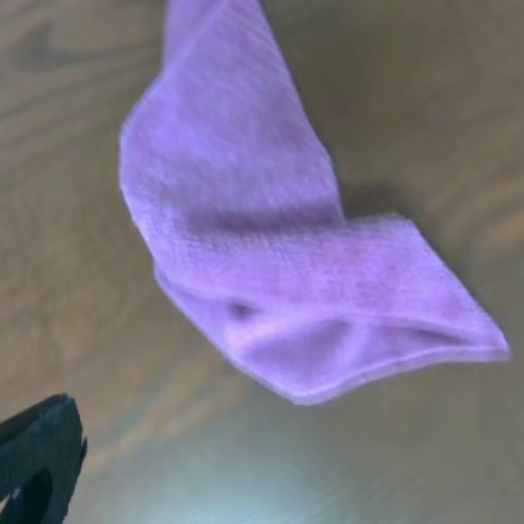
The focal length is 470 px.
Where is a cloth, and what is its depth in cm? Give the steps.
Position in the image: (325, 297)
Opposite edges: (173, 301), (335, 182)
Apparent size = sqrt((335 - 173)^2 + (301 - 182)^2) = 201 px
Physical size ≈ 12.2 cm
Distance = focal length * physical size / apparent size = 470 * 12.2 / 201 = 28.5 cm
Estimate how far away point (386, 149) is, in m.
0.308
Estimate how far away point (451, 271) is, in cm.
29.5
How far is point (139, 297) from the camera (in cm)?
29.8
